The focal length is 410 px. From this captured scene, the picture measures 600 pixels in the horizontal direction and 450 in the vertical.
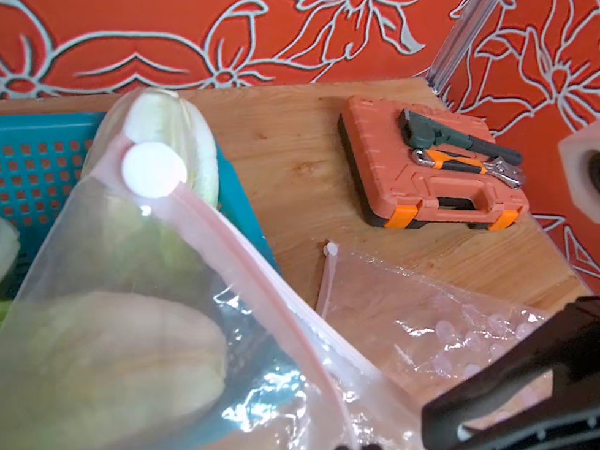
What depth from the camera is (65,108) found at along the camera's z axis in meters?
0.510

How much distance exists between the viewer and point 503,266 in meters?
0.571

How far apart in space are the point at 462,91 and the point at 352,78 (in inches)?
9.93

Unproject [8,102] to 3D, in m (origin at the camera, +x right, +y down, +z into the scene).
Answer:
(-0.306, -0.123, 0.493)

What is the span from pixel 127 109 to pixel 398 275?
33.7 cm

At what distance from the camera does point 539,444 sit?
11.9 centimetres

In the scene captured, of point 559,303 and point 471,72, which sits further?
point 471,72

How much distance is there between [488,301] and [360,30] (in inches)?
17.32

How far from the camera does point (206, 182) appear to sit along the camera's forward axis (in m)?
0.341

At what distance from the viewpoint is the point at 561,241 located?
70.0 centimetres

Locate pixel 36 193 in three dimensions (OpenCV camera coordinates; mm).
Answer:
(-211, -24, 372)

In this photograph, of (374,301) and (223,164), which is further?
(374,301)

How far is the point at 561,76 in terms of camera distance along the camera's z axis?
0.644 m

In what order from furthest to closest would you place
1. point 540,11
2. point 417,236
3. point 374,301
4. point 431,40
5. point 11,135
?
1. point 431,40
2. point 540,11
3. point 417,236
4. point 374,301
5. point 11,135

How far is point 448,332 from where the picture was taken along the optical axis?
475 mm

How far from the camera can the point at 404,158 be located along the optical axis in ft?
1.797

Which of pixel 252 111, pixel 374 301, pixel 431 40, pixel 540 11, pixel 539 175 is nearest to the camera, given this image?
pixel 374 301

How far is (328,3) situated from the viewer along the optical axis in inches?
23.44

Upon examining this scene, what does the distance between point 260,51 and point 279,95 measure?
0.062m

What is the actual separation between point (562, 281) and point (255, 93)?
0.540 m

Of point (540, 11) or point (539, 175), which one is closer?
point (540, 11)

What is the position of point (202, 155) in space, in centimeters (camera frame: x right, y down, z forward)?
(-7.3, -5.1, 34.0)

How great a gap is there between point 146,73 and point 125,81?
0.027 m
